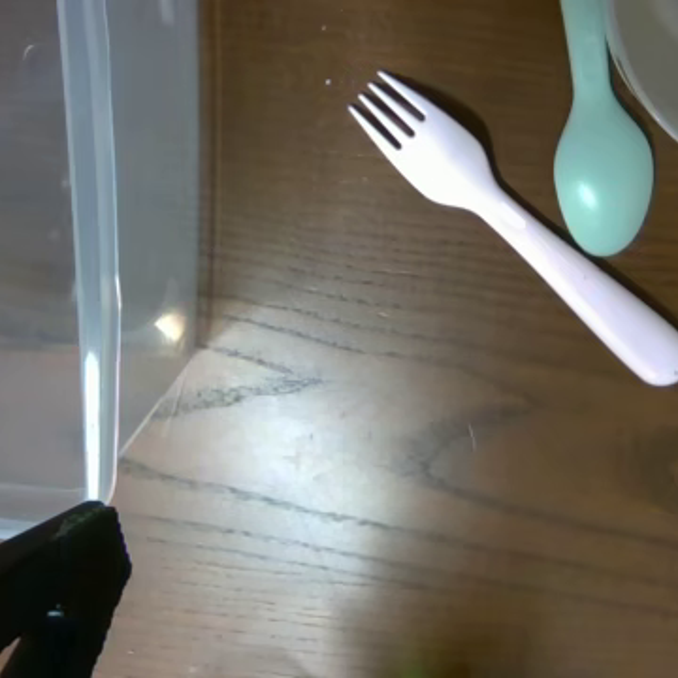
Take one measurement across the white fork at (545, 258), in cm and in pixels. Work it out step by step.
Physical span ≈ 15.4 cm
Edge pixels: (374, 96), (675, 381)
Span in pixels = √((675 − 374)² + (381 − 96)²) = 415 px
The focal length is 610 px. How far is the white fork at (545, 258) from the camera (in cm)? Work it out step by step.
Depth = focal length × physical span / span in pixels = 610 × 15.4 / 415 = 22.6 cm
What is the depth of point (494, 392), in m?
0.246
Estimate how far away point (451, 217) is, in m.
0.225
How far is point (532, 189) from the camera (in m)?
0.220
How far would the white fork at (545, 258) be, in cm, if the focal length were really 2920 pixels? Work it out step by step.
Depth = focal length × physical span / span in pixels = 2920 × 15.4 / 415 = 108.4 cm
